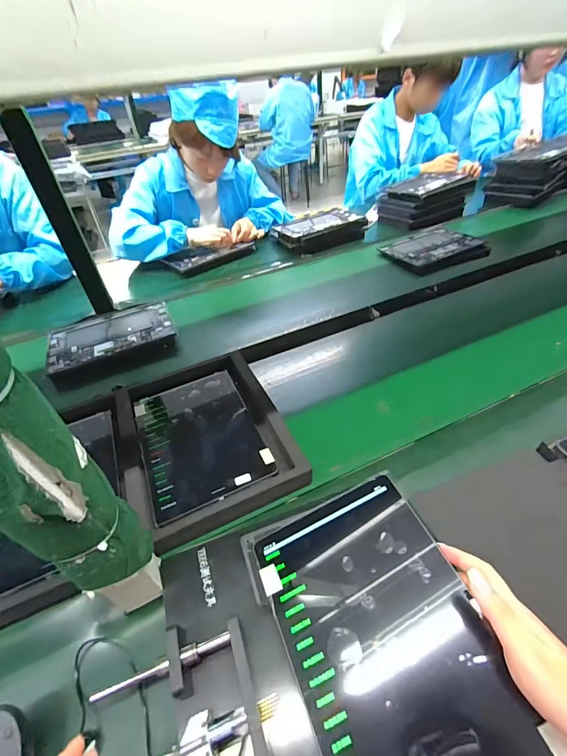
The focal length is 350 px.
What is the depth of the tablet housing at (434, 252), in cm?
96.5
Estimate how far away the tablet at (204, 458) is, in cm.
52.4
